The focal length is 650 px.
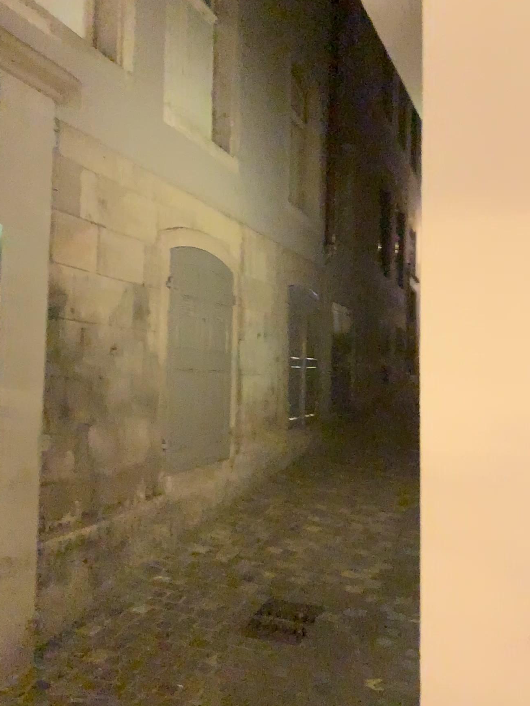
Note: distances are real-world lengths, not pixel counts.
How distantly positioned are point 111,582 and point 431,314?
2780mm

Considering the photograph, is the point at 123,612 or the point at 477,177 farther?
the point at 123,612

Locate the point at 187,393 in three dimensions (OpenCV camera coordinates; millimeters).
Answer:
(-589, 312, 4981)

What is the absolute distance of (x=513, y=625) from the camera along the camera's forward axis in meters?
2.18

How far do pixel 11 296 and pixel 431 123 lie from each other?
203cm

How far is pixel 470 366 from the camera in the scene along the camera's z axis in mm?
2263

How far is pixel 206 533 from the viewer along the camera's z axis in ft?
16.5

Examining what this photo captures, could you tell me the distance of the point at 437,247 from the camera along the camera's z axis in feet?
7.65

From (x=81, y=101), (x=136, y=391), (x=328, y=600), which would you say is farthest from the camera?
(x=136, y=391)

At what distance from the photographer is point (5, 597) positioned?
10.2 feet

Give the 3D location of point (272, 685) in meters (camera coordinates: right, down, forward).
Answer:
(0.04, 1.55, 3.08)

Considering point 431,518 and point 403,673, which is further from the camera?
point 403,673

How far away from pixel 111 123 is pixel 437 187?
2460 millimetres

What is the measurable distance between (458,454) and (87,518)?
2.40 metres

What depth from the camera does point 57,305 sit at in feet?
11.5

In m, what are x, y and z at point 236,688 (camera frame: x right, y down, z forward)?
(-0.13, 1.56, 3.07)

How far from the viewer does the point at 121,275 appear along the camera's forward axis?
4.13 meters

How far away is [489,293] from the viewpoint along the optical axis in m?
2.24

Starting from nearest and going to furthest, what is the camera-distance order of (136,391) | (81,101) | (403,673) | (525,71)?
1. (525,71)
2. (403,673)
3. (81,101)
4. (136,391)

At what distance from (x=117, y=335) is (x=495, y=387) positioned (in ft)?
8.39

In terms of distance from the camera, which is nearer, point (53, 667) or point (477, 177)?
point (477, 177)

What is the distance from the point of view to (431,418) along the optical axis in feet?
7.55

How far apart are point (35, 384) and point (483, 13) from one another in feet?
8.39
